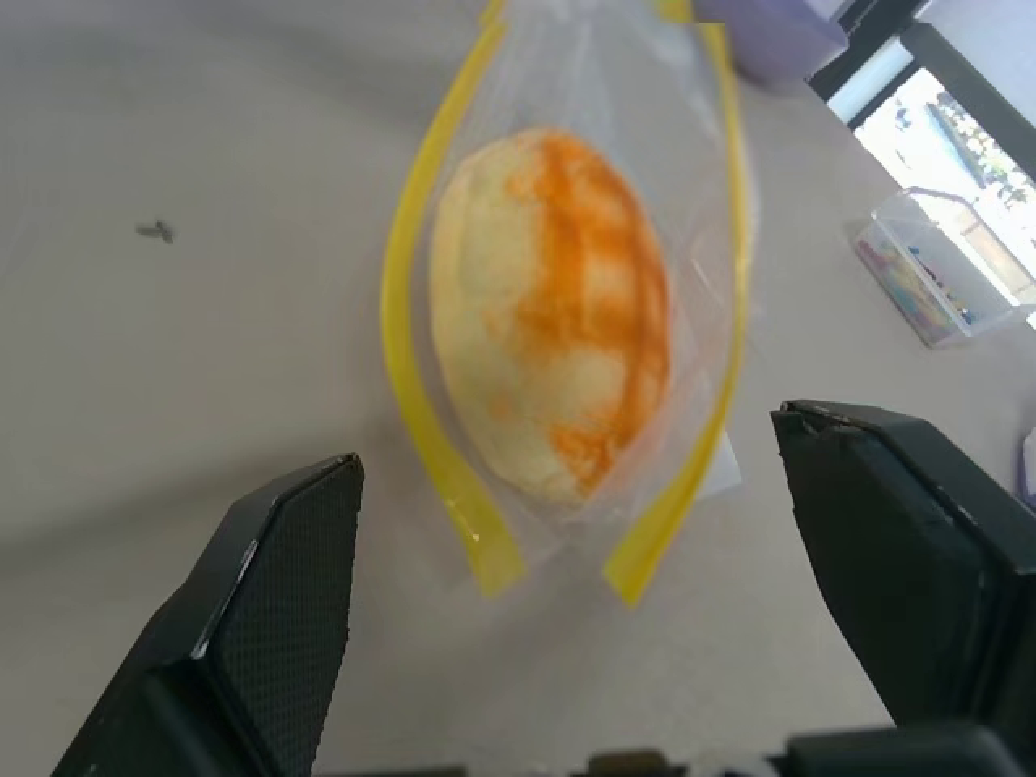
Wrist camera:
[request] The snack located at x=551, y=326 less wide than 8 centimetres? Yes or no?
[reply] Yes.
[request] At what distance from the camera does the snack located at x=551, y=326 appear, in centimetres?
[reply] 14.0 centimetres.
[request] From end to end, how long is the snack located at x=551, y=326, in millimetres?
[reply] 91 millimetres.
